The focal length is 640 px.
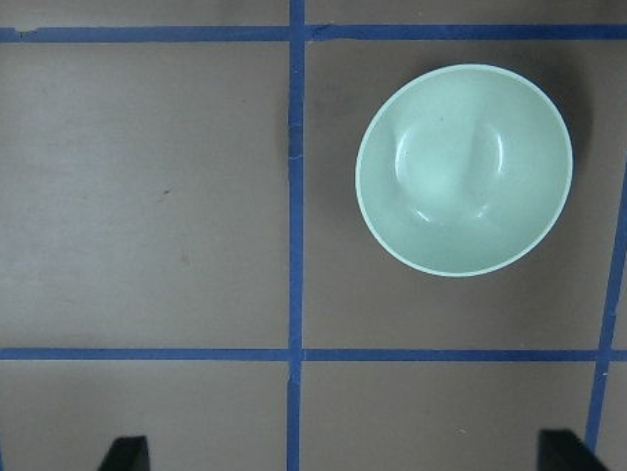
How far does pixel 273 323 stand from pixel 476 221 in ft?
0.550

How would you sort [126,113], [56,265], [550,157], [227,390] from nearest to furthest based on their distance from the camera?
1. [550,157]
2. [126,113]
3. [56,265]
4. [227,390]

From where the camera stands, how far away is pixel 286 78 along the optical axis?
17.05 inches

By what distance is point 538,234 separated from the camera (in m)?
0.414

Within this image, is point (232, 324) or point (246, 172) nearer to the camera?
point (246, 172)

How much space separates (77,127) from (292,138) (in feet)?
0.494

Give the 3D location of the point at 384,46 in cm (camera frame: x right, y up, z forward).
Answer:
(4.8, 12.8, 42.9)

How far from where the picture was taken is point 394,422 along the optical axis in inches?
20.28

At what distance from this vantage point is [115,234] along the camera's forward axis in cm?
46.2

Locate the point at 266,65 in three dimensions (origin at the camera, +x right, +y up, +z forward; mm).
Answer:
(-32, 116, 430)

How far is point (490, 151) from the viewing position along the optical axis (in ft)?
1.455

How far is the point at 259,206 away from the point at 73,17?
179 mm

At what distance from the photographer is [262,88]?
43.4cm

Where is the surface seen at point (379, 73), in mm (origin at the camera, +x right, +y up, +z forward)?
(45, 110, 434)

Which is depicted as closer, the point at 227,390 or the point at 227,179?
the point at 227,179

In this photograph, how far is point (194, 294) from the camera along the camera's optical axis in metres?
0.478

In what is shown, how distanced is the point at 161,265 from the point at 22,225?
0.104 m

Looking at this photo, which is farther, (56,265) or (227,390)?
(227,390)

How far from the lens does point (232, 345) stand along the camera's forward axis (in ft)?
1.614

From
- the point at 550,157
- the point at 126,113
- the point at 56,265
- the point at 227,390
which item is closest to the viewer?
the point at 550,157

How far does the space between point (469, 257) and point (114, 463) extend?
332mm

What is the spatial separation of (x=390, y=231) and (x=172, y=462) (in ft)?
0.885

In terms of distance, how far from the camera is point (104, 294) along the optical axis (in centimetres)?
47.6
